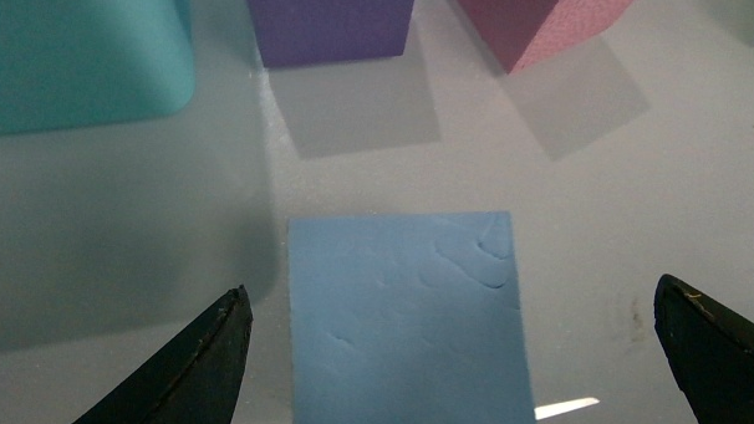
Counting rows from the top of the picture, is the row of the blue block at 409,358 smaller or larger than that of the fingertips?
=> Larger.
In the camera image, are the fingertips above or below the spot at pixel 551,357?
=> Above.
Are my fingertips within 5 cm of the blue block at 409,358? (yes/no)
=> Yes.
